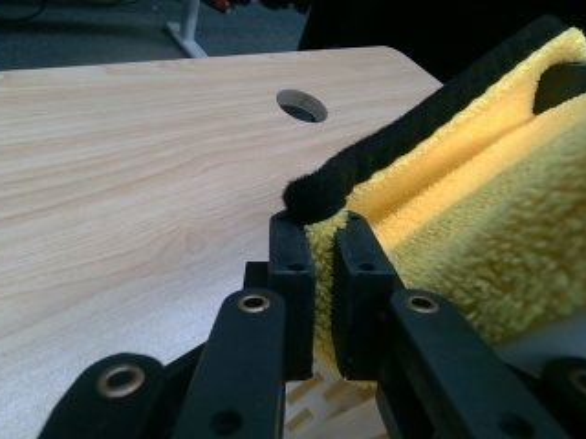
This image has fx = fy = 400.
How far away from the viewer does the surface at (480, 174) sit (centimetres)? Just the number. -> 12.5
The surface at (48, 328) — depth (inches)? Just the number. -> 6.6
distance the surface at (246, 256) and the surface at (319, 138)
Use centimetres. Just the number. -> 14.8
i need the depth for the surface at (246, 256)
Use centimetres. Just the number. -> 22.9
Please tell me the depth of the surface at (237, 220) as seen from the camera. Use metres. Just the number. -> 0.245
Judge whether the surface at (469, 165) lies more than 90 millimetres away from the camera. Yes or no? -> yes
